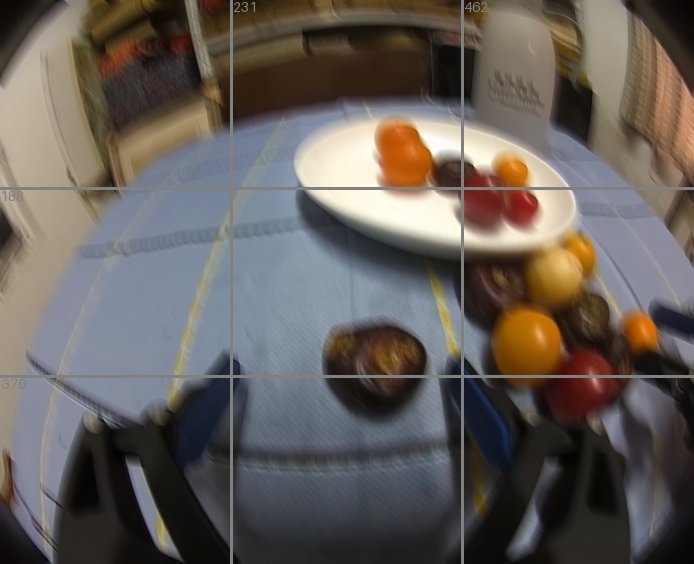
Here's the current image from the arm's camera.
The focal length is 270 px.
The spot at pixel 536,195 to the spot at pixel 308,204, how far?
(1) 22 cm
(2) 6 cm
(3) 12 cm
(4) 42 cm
(1)
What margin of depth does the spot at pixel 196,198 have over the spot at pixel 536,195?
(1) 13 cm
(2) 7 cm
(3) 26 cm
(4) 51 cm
(2)
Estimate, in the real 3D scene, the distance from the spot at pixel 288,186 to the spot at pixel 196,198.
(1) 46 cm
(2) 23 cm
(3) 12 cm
(3)
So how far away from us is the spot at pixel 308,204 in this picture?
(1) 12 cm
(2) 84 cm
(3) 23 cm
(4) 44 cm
(3)
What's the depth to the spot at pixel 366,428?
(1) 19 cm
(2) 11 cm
(2)
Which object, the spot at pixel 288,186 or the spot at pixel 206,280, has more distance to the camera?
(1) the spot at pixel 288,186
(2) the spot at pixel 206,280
(1)
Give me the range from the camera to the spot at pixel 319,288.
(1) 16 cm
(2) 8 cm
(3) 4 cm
(1)
